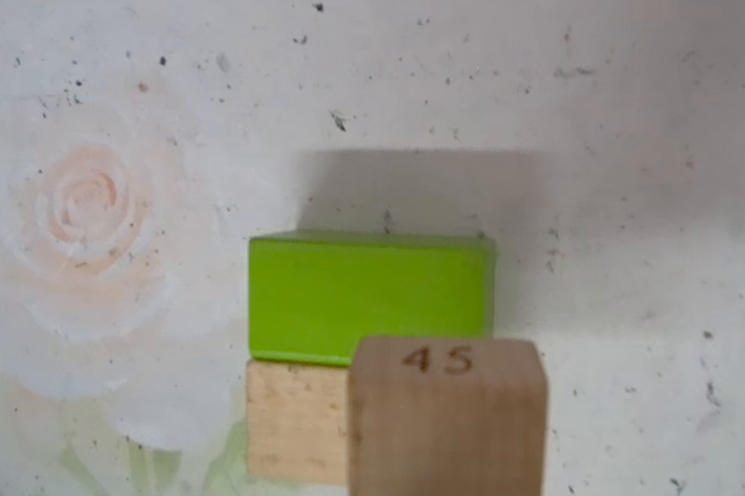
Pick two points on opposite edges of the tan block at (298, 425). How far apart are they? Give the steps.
Physical span ≈ 2.9 cm
Endpoints: (298, 365), (298, 482)
Apparent span = 482 − 365 = 117 px
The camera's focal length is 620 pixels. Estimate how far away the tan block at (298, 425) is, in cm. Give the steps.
Distance = focal length × physical span / apparent span = 620 × 2.9 / 117 = 15.4 cm
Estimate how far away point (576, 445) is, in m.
0.176
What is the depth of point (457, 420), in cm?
7.6
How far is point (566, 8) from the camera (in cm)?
16.5
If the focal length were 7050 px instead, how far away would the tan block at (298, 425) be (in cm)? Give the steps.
Distance = focal length × physical span / apparent span = 7050 × 2.9 / 117 = 174.7 cm
